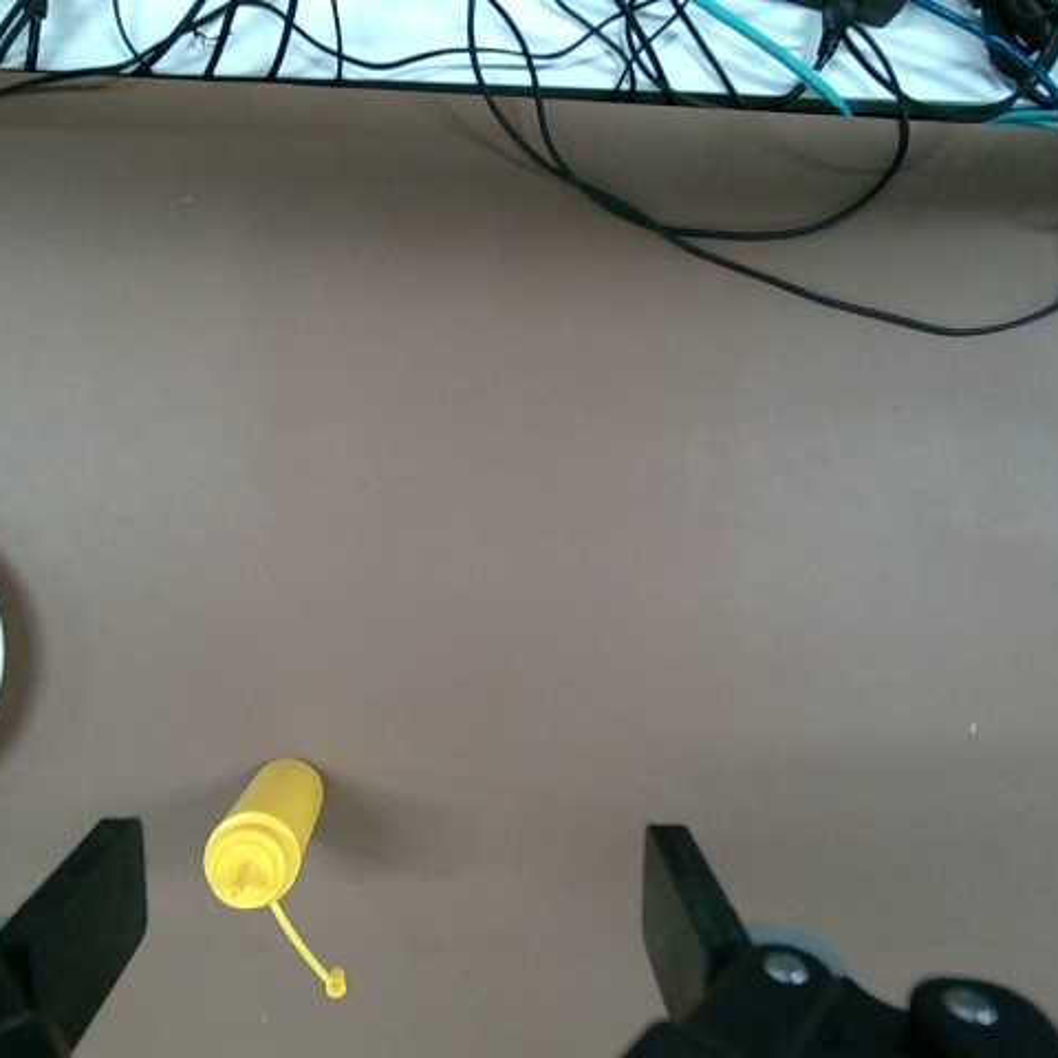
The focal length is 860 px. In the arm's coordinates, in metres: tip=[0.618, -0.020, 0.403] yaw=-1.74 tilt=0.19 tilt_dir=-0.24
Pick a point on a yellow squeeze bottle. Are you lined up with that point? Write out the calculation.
Yellow squeeze bottle: pixel (258, 847)
Spot straight below the gripper: (428, 667)
Offset right in the picture ≈ -0.083 m
Offset up in the picture ≈ -0.075 m
Picture right, in the arm's axes = (cos(yaw), sin(yaw)) = (cos(-1.74), sin(-1.74)) = (-0.168, -0.986)
Picture up, in the arm's axes = (-sin(yaw), cos(yaw)) = (0.986, -0.168)
Move = offset right · picture right + offset up · picture up = -0.083 · (-0.168, -0.986) + (-0.075) · (0.986, -0.168) = (-0.060, 0.094) m
Target = tip + move = (0.618, -0.020) + (-0.060, 0.094) = (0.558, 0.074) m
Length of the move = √((-0.060)² + 0.094²) = 0.112 m
Lined up (within 0.02 m)? 0.112 ≥ 0.02, so no
